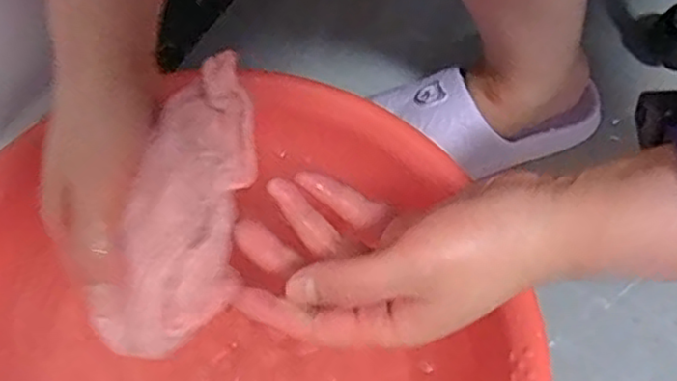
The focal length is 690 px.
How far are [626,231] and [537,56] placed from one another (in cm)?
23.2

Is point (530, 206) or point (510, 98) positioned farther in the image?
point (510, 98)

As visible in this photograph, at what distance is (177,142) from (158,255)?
55 millimetres

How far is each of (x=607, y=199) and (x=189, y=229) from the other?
176 millimetres

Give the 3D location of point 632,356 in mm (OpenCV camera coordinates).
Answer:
(213, 120, 504)

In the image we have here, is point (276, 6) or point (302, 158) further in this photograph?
point (276, 6)

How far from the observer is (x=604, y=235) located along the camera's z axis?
269 millimetres

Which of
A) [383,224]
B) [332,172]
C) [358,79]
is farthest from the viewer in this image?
[358,79]

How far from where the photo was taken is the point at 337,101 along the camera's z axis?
445 millimetres

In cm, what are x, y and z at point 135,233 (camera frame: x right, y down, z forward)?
(-8.8, 1.9, 29.6)

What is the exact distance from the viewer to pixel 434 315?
0.908 ft

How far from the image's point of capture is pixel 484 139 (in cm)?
53.2

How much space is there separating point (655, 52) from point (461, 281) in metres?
0.458

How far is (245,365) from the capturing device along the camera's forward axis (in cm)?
46.0

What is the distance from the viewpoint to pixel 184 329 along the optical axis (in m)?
0.291

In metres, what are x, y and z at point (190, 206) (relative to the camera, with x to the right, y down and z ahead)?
(-0.067, 0.007, 0.310)

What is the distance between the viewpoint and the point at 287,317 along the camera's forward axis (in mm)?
314

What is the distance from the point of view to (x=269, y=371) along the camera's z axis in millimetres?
459

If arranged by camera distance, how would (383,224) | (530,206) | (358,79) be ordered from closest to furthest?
1. (530,206)
2. (383,224)
3. (358,79)

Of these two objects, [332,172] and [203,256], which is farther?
[332,172]

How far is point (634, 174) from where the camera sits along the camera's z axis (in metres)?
0.272

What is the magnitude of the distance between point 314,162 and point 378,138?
5.3cm

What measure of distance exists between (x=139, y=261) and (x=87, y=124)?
0.239 ft
